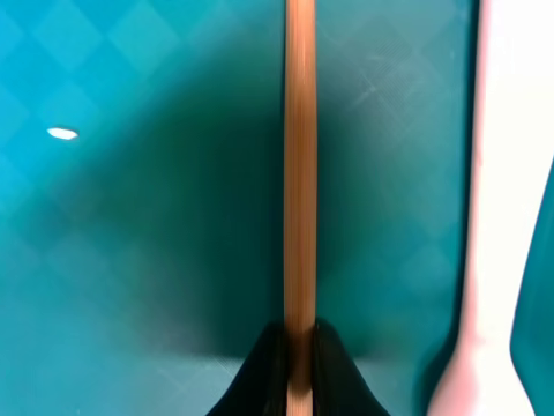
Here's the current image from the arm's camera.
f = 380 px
Could you estimate how far the surface at x=214, y=336 is from the camera? The camera is 100 millimeters from the surface at x=214, y=336.
Check: the surface at x=104, y=223 nearer than 70 millimeters to camera? No.
How far away from the viewer does the surface at x=442, y=208 sit? Its depth is about 90 millimeters.
What's the distance to the surface at x=544, y=59 from the camera position? Around 79 millimeters.
Can you tell how far the surface at x=77, y=228 is from the camera? 97 millimeters.
I want to know how far the surface at x=521, y=209 is from the camera. I'd estimate 85 millimeters.
Where along the depth axis is the surface at x=324, y=258, counting from the camera? Approximately 94 millimeters.
